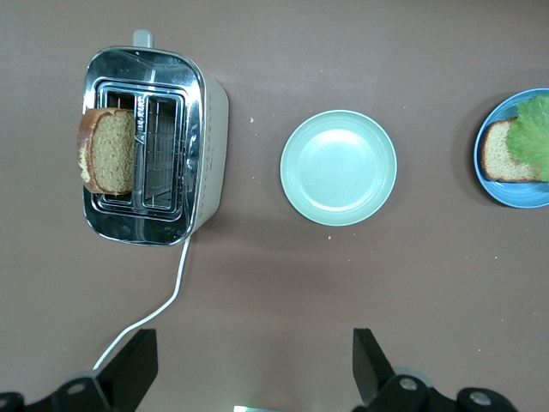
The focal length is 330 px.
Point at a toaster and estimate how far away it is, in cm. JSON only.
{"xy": [180, 106], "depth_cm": 40.4}
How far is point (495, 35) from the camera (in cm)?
54.2
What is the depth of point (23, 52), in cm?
57.4
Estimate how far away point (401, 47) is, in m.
0.550
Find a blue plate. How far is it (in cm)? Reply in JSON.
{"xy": [515, 195], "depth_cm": 57.7}
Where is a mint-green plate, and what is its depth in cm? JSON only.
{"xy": [338, 163], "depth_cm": 58.3}
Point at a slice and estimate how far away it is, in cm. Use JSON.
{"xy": [107, 129], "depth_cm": 38.9}
